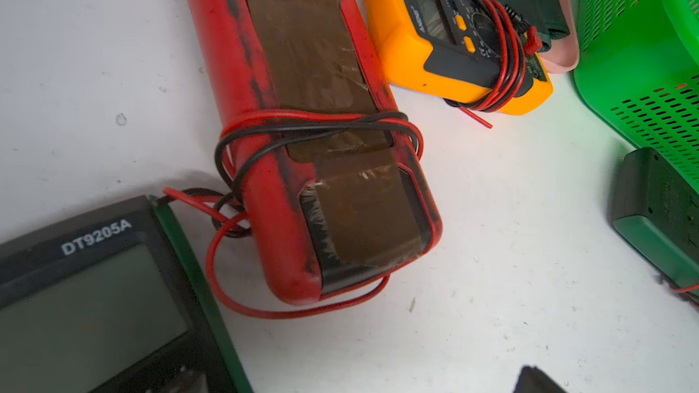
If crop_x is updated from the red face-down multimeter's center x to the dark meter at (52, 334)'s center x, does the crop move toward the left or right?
left

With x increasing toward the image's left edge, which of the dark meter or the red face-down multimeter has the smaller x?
the red face-down multimeter

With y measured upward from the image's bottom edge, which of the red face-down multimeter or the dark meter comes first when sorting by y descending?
the red face-down multimeter

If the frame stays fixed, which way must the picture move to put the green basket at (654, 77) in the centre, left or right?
left

